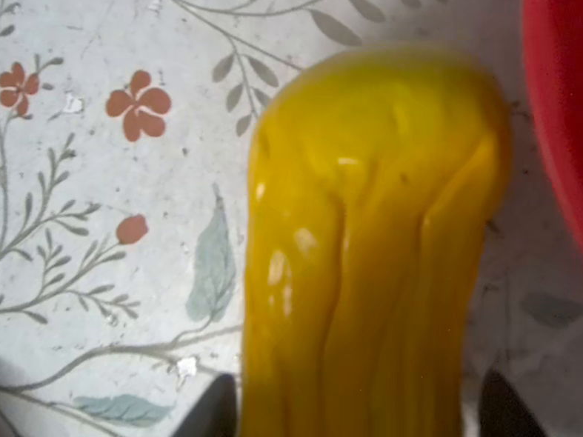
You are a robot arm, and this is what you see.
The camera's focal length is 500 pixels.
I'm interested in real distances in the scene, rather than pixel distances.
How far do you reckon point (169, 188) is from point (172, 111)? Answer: About 1.8 centimeters.
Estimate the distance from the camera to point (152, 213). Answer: About 13.3 centimeters.
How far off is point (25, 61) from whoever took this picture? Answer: About 13.6 centimeters.
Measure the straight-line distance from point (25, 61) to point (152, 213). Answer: About 5.1 centimeters.
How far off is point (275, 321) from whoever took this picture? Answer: About 8.4 centimeters.
